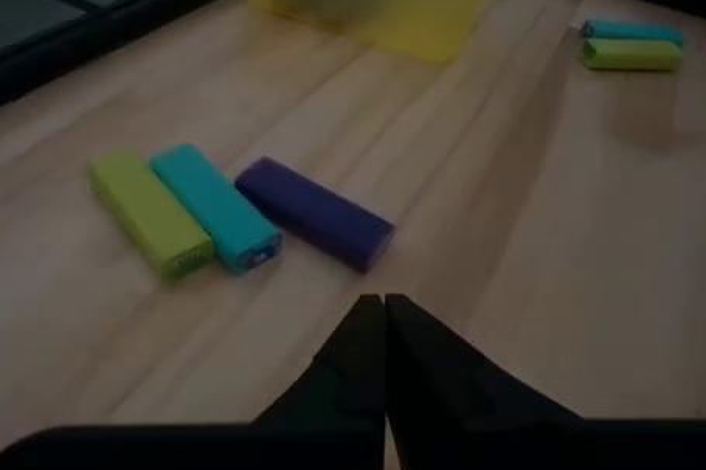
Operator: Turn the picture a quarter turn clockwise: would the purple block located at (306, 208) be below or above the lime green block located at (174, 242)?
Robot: below
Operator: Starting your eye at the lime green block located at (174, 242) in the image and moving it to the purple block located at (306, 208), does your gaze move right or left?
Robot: right
